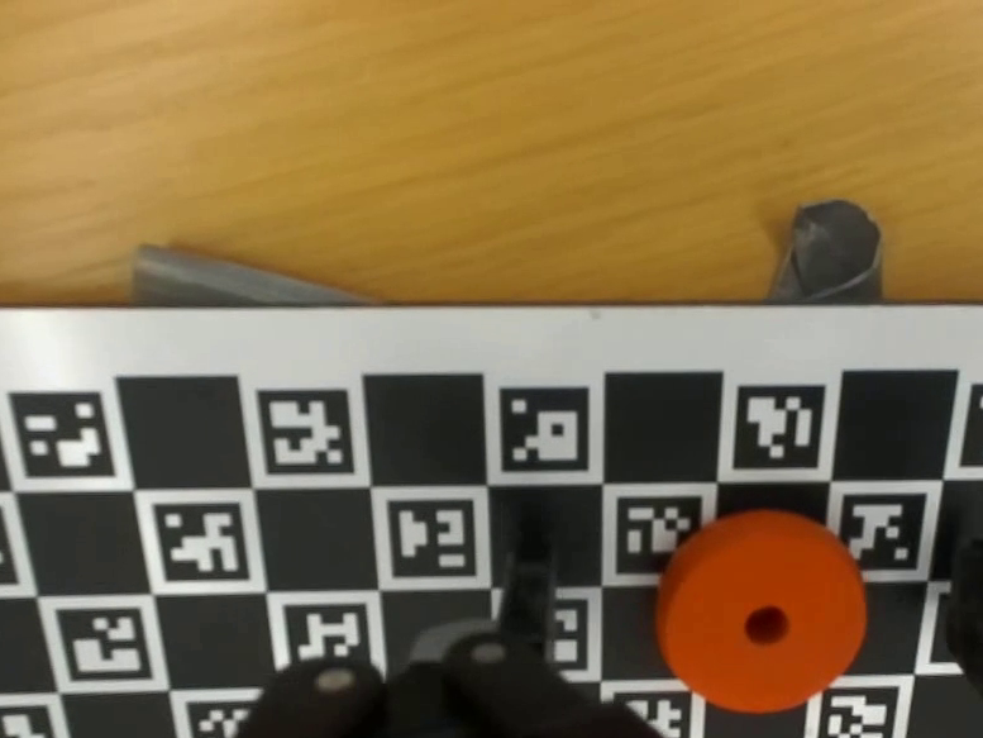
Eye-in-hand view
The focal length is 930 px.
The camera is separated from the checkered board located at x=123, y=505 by sixteen centimetres.
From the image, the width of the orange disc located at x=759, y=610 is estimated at four centimetres.
